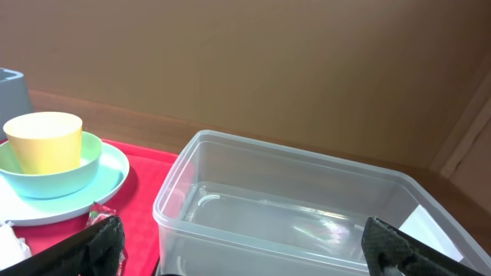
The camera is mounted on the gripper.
Laying a cloth over one half of the frame, left or right, which half leaves the part of the plate at [29, 211] covered? -> Left.
Someone directly in front of the camera, looking back at it, wants to face the light-blue bowl at [38, 186]. Should they turn left or right? -> Right.
Should someone push the cup rightward, as the camera sees it, to bring it within the gripper's reach? -> Yes.
